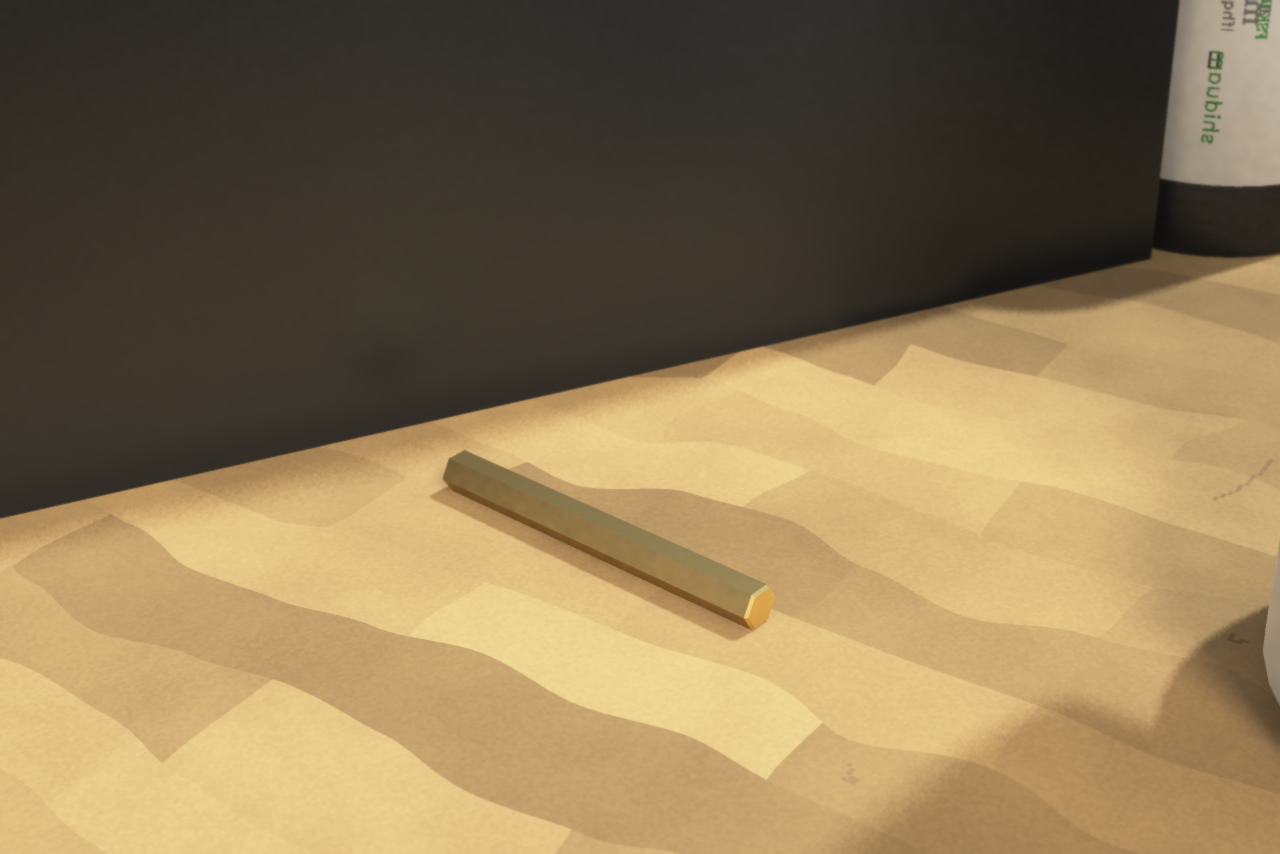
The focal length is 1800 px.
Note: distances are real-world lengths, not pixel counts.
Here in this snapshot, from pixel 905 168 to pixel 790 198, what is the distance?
0.023 meters

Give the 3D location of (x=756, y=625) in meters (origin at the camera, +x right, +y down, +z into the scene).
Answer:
(0.016, 0.027, 0.249)

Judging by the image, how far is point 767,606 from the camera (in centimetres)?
24.9

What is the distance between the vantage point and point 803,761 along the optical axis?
224mm

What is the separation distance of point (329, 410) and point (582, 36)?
74mm

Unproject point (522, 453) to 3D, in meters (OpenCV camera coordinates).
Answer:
(-0.019, 0.004, 0.295)

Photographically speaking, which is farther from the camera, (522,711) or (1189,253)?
(1189,253)

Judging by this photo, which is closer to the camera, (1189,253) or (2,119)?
(2,119)

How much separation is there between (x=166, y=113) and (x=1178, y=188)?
0.194 m

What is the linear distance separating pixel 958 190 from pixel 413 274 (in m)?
0.103

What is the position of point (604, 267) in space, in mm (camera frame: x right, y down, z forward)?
(-6, -27, 306)

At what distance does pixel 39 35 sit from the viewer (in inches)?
9.96

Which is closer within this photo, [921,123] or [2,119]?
[2,119]

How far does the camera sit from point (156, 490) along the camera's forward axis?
0.288 meters

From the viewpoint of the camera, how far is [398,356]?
0.976 ft

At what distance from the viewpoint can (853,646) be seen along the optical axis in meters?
0.245

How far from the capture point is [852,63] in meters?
0.308

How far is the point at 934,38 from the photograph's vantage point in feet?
1.023

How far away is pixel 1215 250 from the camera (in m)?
0.353

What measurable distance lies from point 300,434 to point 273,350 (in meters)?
0.016

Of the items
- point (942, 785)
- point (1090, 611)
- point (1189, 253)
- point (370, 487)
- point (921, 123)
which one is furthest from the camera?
point (1189, 253)

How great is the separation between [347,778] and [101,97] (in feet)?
0.350

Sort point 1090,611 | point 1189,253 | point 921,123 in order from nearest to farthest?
point 1090,611, point 921,123, point 1189,253
